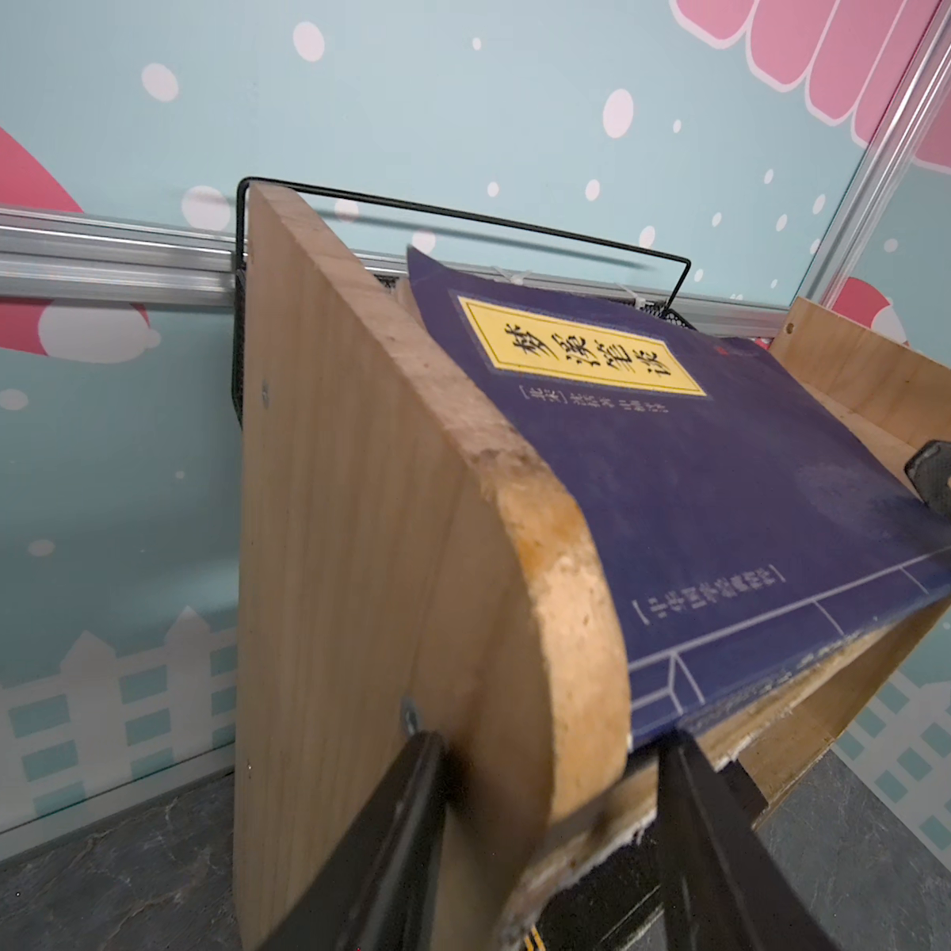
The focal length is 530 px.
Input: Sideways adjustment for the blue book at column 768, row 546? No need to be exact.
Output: right by 62 millimetres
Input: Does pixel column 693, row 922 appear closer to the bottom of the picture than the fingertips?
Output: yes
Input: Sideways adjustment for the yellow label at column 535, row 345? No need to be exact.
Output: left by 2 millimetres
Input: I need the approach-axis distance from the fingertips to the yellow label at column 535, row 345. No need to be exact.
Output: 115 millimetres
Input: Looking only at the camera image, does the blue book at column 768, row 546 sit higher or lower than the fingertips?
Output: higher
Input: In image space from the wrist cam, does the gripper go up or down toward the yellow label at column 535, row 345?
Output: up
